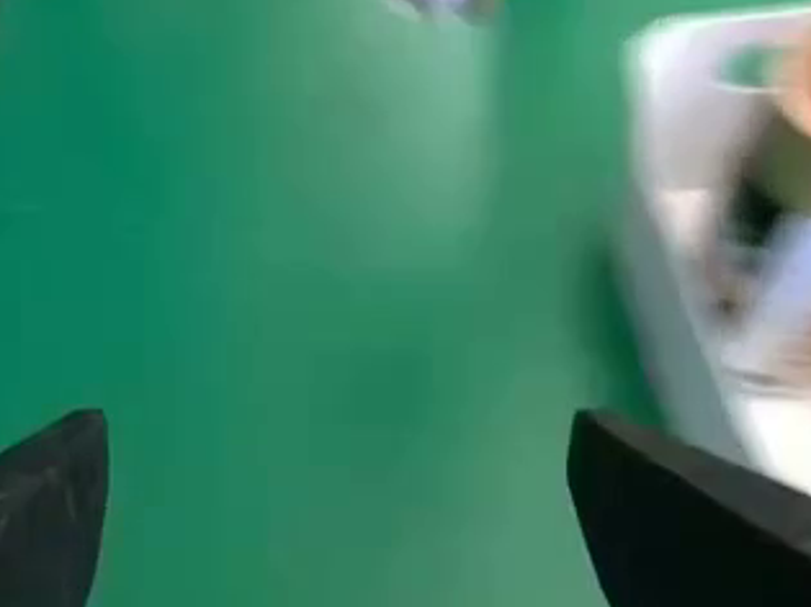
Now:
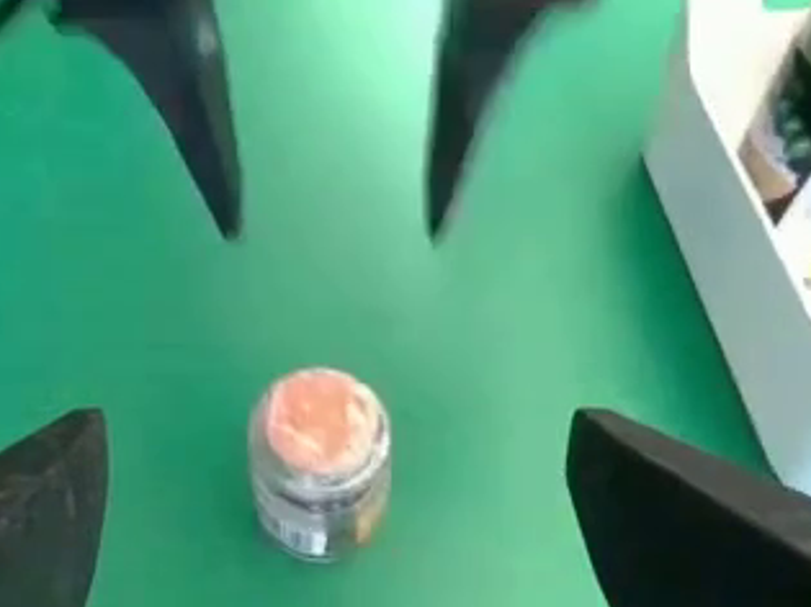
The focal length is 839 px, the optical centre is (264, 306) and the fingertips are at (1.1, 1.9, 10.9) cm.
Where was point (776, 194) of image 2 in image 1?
[726, 295]
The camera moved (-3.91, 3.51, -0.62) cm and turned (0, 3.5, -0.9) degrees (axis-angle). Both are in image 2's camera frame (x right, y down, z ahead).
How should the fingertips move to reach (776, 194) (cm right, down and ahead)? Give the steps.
In image 1: (726, 295)
Lens distortion: small
Corrected for the turn = (726, 295) rotated by (0, -3.5, 0.9) degrees = (661, 302)
Shift in x = 661 - 776 = -115 px
Pixels from centre = 661 - 264 = 397 px
Depth = (focal length × move right - pixels from centre × move ahead) / shift = (839 × (-3.91) - 397 × (-0.62)) / (-115) = (-3280.49 - (-246.14)) / (-115) = -3034.35 / (-115) = 26.4 cm
Right of the camera ≈ 16.3 cm
Down from the camera ≈ -3.6 cm
Offset = (right, down, depth) - fingertips = (16.3, -3.6, 26.4) - (1.1, 1.9, 10.9) = (15.2, -5.5, 15.5) cm
Is that point where the fingertips would close? no
